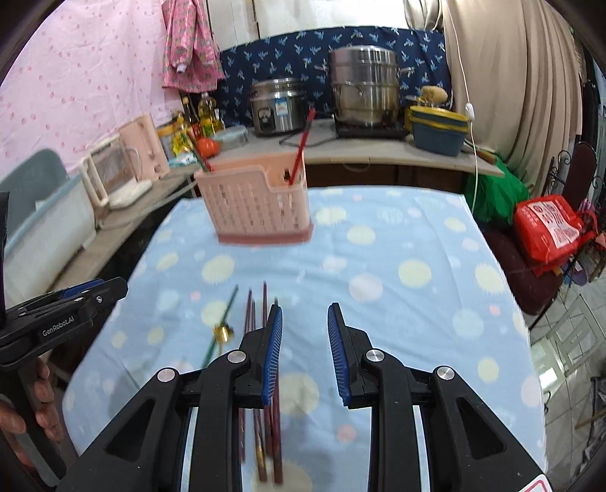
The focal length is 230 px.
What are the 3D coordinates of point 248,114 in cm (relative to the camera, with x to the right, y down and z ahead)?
(-32.3, -80.0, 114.5)

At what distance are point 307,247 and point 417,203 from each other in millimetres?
273

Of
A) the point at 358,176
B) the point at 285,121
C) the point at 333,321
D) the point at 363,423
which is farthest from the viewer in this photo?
the point at 285,121

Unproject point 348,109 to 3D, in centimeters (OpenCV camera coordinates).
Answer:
(16.2, -53.6, 73.6)

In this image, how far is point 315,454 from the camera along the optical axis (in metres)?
0.166

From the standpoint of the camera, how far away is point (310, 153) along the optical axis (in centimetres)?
70.2

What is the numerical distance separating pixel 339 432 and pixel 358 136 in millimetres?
874

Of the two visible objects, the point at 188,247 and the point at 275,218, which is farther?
the point at 188,247

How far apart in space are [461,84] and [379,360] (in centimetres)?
121.3

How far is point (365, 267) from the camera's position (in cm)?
34.8

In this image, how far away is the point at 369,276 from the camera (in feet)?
1.090

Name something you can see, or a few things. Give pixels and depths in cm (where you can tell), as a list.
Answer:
- counter (379, 151): 67.0 cm
- steel pot (366, 85): 63.9 cm
- pink slotted utensil basket (258, 203): 36.6 cm
- red bag (549, 223)
- red chopstick (303, 141): 34.9 cm
- rice cooker (278, 106): 81.8 cm

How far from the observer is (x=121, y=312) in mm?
331

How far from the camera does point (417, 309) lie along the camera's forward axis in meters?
0.278

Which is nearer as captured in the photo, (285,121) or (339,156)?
(339,156)

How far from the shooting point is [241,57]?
2.848 ft

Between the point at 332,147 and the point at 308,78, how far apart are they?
0.573 meters

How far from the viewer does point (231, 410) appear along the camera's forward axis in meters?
0.050
